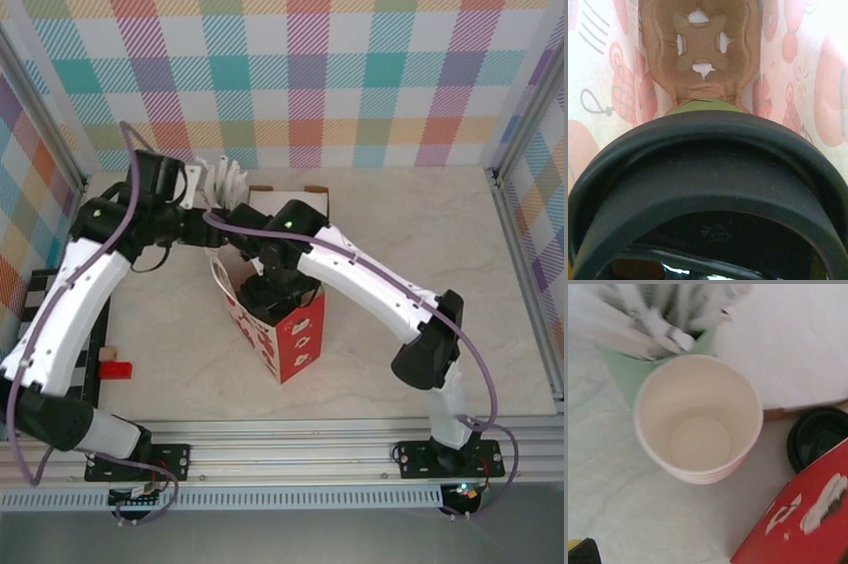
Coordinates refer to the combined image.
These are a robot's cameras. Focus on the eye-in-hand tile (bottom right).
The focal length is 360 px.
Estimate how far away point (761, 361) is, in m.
0.397
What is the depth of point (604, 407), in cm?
39.8
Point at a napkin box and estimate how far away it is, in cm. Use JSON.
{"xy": [809, 314], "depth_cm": 42.2}
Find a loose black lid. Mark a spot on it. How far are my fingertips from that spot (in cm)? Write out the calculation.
Where the fingertips would meet: at (761, 560), depth ≈ 9.3 cm
Loose black lid: at (821, 437), depth ≈ 40.0 cm
Ahead = object depth - fingertip depth = 40.0 - 9.3 = 30.7 cm
Right of the fingertips ≈ 7.0 cm
Down from the fingertips ≈ -2.1 cm
Distance = sqrt(ahead^2 + right^2 + down^2) = sqrt(30.7^2 + 7.0^2 + (-2.1)^2) = 31.6 cm
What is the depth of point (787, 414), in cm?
40.8
